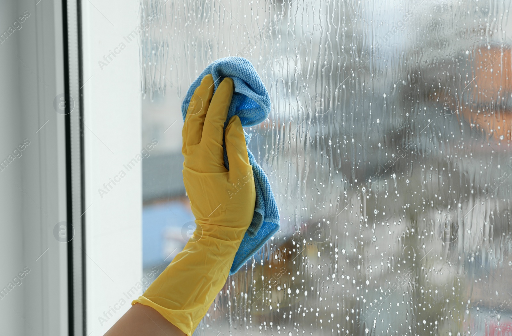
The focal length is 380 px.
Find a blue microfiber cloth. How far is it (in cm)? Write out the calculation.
Position in the image: (249, 115)
Edge pixels: (232, 57), (261, 246)
Apparent span = √((261 - 232)² + (246 - 57)²) = 191 px
Real span ≈ 23.0 cm
Depth = focal length · real span / apparent span = 380 · 23.0 / 191 = 45.8 cm
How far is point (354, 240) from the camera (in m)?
0.506
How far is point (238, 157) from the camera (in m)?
0.444
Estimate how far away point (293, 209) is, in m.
0.542
